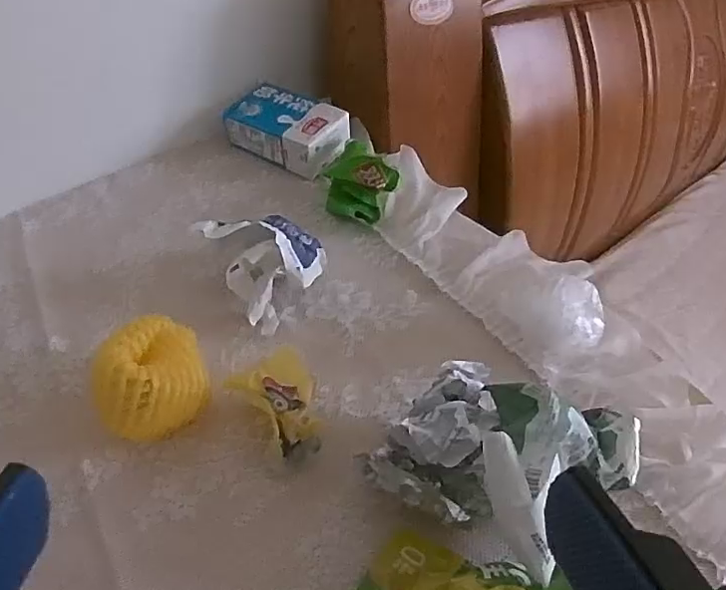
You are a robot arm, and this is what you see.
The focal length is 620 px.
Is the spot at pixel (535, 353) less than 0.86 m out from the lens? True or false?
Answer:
true
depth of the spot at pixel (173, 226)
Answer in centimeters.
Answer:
48.5 cm
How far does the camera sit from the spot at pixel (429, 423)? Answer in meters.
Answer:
0.308 m
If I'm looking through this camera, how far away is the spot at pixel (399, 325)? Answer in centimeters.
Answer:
42.7 cm
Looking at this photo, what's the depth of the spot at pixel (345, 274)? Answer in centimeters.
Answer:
46.0 cm
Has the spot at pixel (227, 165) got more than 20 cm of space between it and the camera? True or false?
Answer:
true
